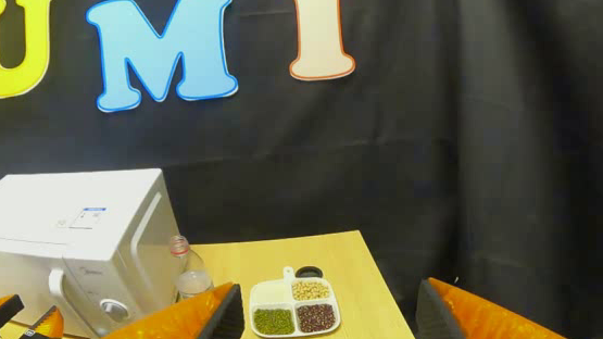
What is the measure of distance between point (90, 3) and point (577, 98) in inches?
41.67

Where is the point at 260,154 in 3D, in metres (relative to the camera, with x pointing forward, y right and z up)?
(0.820, -0.098, 0.039)

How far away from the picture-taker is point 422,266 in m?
0.969

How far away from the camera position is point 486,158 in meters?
0.674

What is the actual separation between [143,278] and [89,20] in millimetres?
654

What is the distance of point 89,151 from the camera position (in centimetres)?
74.7

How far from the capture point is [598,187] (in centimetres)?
46.5

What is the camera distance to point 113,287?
39.5 cm

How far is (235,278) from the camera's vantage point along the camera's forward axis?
0.658 meters

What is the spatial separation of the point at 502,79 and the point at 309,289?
607 millimetres

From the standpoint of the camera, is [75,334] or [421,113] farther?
[421,113]

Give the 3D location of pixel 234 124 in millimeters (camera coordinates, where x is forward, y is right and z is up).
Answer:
(789, -157, 117)

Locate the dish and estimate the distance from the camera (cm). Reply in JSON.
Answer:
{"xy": [294, 304], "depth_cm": 57.2}

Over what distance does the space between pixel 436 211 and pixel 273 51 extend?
64.6cm

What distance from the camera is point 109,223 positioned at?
17.66 inches

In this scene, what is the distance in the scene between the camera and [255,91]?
77.3 cm

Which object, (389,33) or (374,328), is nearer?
(374,328)

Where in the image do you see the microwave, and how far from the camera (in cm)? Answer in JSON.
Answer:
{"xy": [66, 236], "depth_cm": 40.3}
